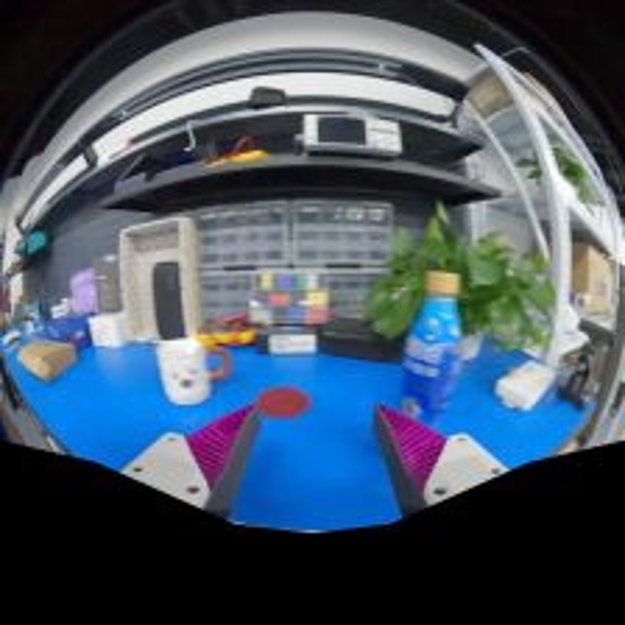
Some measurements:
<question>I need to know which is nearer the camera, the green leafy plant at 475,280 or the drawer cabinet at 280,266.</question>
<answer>the green leafy plant</answer>
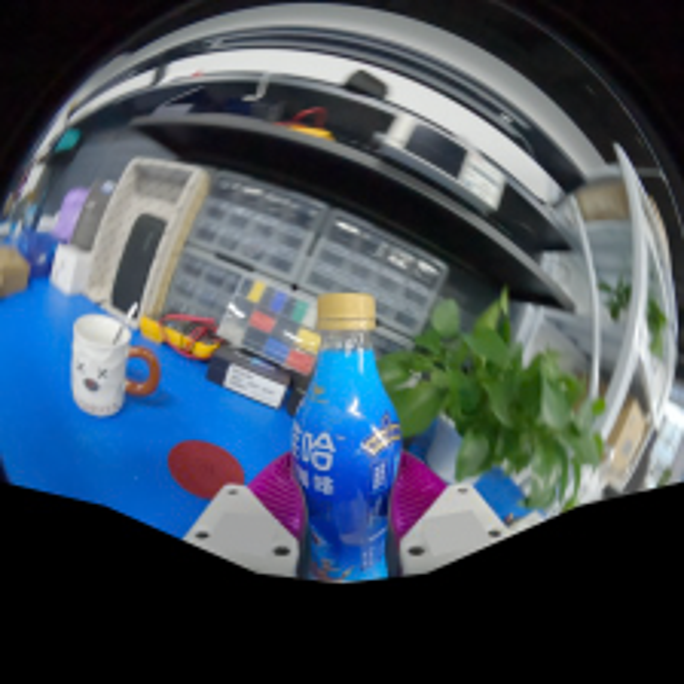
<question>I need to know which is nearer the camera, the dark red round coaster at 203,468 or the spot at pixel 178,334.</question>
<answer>the dark red round coaster at 203,468</answer>
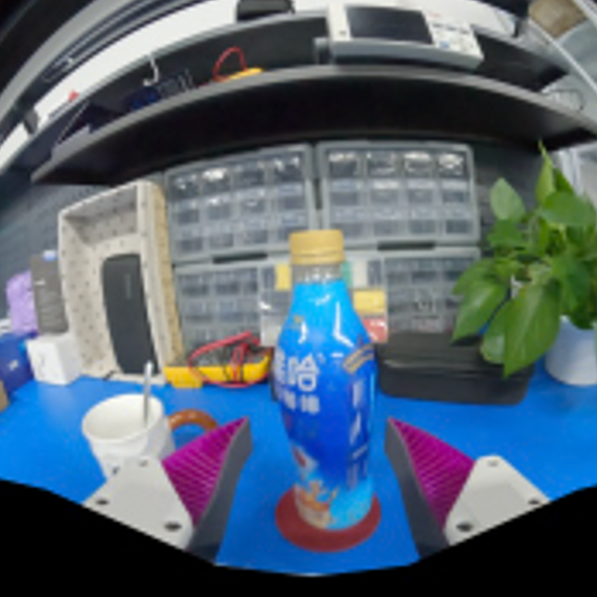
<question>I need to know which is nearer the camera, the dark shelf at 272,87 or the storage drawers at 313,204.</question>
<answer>the dark shelf</answer>
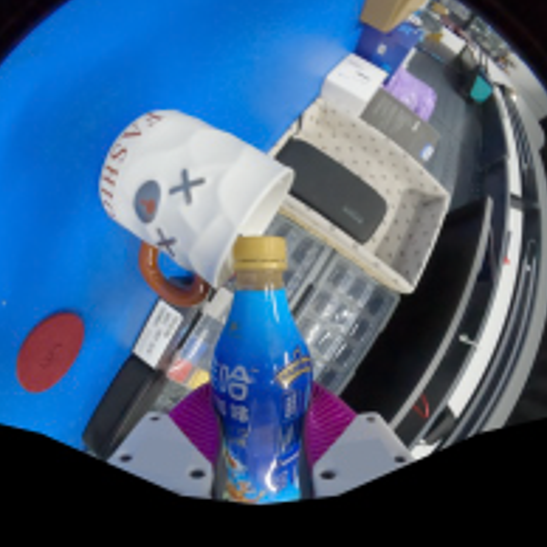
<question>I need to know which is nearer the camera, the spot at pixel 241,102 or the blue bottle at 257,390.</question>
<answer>the blue bottle at 257,390</answer>
